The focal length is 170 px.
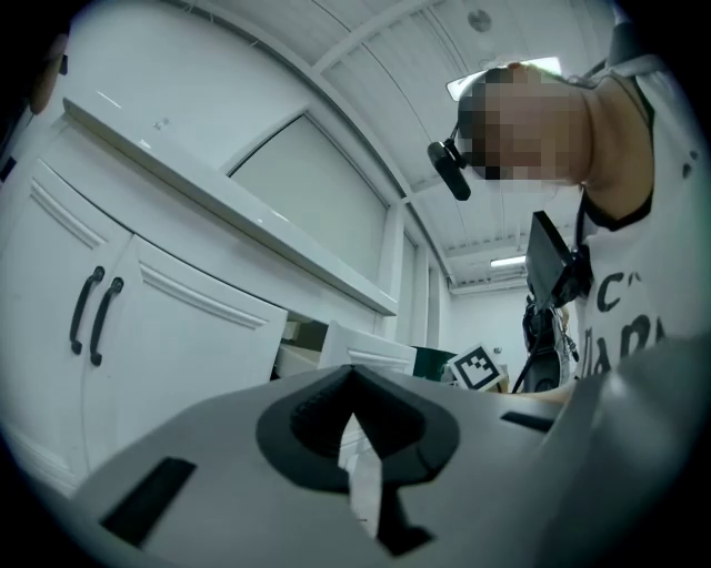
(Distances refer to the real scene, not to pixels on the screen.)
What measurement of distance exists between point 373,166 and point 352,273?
1.90 meters

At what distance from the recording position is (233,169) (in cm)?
76.0

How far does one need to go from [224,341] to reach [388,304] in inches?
17.40

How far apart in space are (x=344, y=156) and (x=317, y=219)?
3.320 ft

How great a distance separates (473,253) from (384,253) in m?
2.16

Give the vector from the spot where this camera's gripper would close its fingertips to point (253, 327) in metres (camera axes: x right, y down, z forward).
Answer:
(-0.179, 0.022, 0.146)

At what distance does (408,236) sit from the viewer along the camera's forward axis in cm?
267.3

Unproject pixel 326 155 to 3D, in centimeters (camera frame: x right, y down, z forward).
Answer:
(-27.8, -126.8, 140.5)

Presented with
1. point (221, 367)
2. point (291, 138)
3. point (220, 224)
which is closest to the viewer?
point (221, 367)

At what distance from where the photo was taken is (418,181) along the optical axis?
6.726 ft

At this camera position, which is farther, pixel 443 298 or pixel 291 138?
pixel 443 298

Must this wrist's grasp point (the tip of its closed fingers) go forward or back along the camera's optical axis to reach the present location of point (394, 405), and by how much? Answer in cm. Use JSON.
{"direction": "back", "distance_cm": 3.8}

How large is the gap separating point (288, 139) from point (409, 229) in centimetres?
208.1

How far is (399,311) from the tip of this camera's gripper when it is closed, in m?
2.10

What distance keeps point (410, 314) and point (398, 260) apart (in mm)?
917

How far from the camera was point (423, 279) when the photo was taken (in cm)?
254.4

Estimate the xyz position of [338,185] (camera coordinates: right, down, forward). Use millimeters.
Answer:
(-156, -961, 1495)

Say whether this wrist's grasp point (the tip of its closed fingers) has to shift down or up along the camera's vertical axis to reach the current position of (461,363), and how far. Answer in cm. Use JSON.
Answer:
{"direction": "down", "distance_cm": 6.1}

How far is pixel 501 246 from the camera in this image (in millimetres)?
2447

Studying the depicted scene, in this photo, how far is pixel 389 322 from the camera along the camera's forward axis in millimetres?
1519

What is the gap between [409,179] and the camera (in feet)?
6.75

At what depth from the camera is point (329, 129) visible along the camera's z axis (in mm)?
1375

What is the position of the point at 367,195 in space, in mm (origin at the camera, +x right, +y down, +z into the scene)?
(155, -1067, 1882)

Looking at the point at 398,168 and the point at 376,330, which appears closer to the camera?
the point at 376,330

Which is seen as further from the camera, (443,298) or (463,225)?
(443,298)

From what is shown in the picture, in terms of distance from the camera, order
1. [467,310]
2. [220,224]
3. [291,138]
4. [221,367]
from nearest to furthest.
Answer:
[221,367], [220,224], [291,138], [467,310]

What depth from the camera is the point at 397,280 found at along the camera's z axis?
1.76 metres
